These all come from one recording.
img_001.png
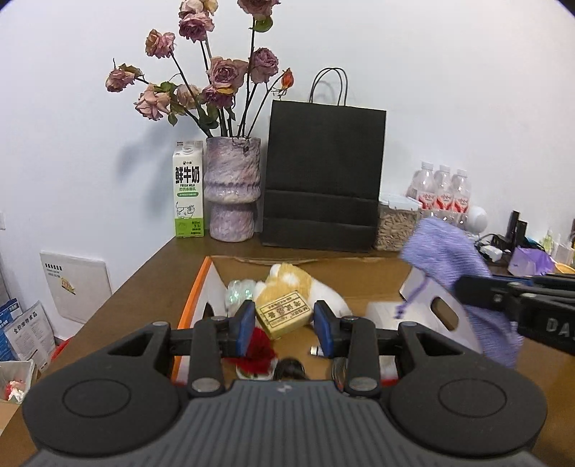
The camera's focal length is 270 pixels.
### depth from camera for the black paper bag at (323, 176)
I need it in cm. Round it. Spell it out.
fifty-seven centimetres

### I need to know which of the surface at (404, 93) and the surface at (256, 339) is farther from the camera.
the surface at (404, 93)

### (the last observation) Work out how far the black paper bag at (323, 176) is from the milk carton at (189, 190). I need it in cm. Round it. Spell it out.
thirty-two centimetres

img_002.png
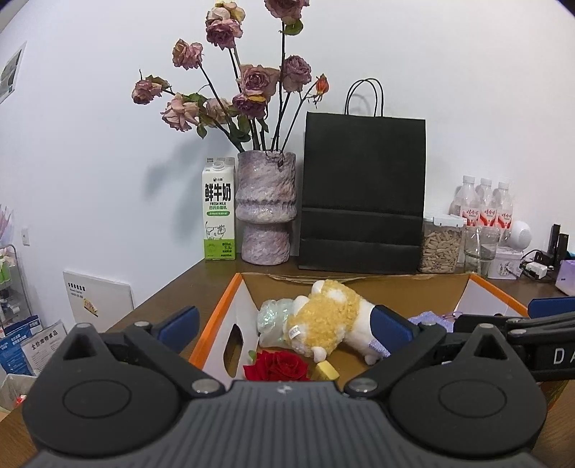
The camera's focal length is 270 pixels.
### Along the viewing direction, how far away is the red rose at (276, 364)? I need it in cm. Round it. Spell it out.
twenty centimetres

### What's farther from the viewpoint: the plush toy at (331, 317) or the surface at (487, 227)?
the surface at (487, 227)

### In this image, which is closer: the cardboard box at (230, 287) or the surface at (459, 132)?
the cardboard box at (230, 287)

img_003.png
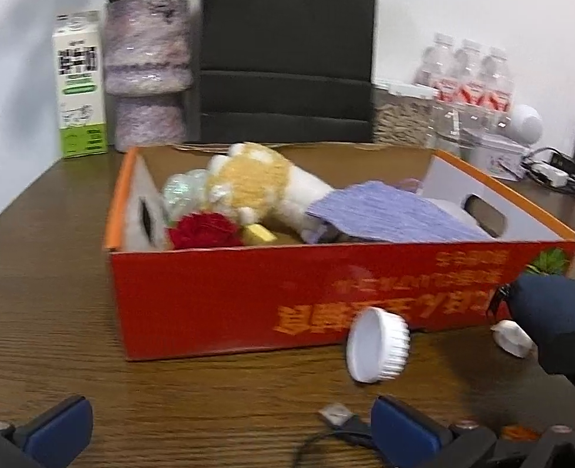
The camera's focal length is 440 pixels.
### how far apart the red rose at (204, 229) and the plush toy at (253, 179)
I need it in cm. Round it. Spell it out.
seven centimetres

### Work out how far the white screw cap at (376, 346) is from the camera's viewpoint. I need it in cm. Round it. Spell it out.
twenty-three centimetres

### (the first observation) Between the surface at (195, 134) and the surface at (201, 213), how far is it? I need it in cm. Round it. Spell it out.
twenty-two centimetres

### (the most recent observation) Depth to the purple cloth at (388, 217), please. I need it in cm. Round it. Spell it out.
thirty-three centimetres

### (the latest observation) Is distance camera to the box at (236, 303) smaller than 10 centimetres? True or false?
false

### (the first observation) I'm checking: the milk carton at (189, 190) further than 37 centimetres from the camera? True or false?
true

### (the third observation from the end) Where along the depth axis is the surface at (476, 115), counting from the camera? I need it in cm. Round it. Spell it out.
fifty-eight centimetres

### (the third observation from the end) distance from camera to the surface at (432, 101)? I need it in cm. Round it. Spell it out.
fifty-eight centimetres

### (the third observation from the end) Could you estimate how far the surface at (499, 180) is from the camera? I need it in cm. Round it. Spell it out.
sixty-four centimetres

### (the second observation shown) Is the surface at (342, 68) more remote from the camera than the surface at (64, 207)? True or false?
false

